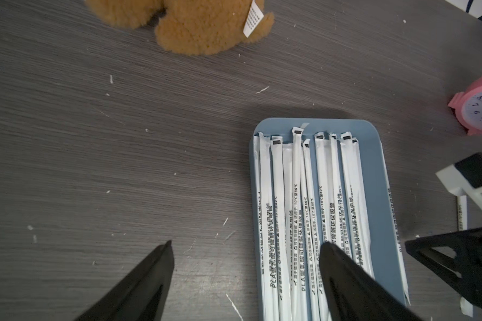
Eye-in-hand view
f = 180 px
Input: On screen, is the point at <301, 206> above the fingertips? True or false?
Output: True
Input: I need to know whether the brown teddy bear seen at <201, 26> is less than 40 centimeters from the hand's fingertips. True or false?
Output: True
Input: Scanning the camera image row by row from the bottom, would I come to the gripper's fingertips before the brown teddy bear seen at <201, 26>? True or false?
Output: True
